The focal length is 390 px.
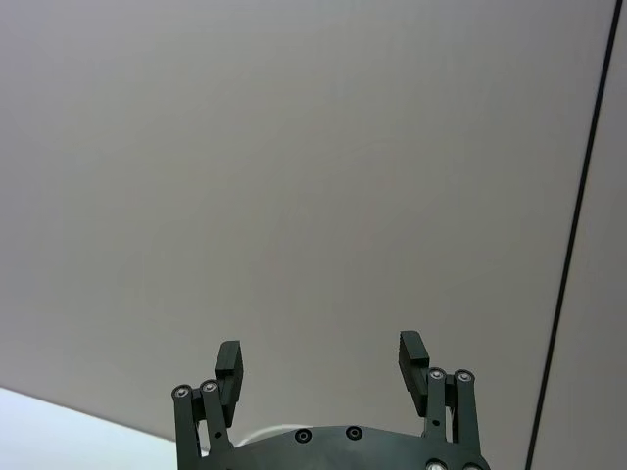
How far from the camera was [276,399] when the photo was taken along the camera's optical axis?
1.164ft

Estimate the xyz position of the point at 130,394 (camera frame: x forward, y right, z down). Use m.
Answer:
(0.409, -0.192, 0.170)

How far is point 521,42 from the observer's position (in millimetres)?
259

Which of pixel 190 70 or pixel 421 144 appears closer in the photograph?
pixel 421 144

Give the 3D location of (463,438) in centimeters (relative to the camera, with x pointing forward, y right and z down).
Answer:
(11.8, 4.7, 6.2)

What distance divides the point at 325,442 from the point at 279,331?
0.25 meters

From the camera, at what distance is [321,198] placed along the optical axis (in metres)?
0.32

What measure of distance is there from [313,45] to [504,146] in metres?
0.17

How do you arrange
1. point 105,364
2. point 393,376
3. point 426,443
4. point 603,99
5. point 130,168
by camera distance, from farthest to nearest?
1. point 105,364
2. point 130,168
3. point 393,376
4. point 603,99
5. point 426,443

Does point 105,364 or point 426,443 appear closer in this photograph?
point 426,443

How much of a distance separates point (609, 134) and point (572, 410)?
7.75 inches

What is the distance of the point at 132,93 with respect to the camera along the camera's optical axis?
0.36 m

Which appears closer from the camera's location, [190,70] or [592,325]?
[592,325]

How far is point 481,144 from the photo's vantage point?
277 mm

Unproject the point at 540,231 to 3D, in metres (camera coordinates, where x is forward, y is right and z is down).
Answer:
(0.271, 0.162, -0.003)

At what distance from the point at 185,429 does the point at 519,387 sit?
0.861 ft

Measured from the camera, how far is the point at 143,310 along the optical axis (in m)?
0.39

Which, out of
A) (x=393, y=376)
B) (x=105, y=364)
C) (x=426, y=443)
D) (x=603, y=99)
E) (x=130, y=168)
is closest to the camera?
(x=426, y=443)

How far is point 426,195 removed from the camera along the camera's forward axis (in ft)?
0.96

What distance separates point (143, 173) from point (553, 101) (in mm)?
346

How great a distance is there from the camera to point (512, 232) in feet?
0.91

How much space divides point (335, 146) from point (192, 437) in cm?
24.0

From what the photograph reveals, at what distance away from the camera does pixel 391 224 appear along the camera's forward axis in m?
0.30
